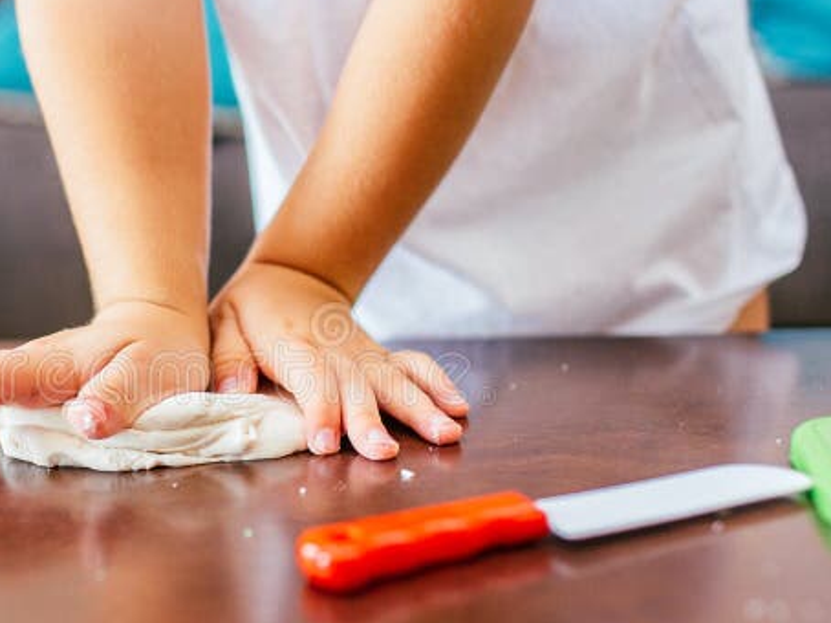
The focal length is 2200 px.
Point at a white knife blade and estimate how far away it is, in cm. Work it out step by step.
Position in the image: (667, 497)
Edges: (546, 519), (802, 475)
Size in the image = √((802 - 546)² + (519 - 475)²) = 260 px
Physical size ≈ 7.7 cm
Depth = focal length · physical size / size in the image = 2200 · 7.7 / 260 = 65.2 cm
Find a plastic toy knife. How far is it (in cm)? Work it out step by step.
Position in the image: (524, 523)
Edges: (297, 559), (802, 475)
Size in the image = √((802 - 297)² + (559 - 475)²) = 512 px
Physical size ≈ 14.7 cm
Depth = focal length · physical size / size in the image = 2200 · 14.7 / 512 = 63.2 cm
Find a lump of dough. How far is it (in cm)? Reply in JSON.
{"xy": [161, 433], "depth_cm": 74.0}
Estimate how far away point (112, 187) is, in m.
0.892
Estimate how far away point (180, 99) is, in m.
0.939
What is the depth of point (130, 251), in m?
0.858
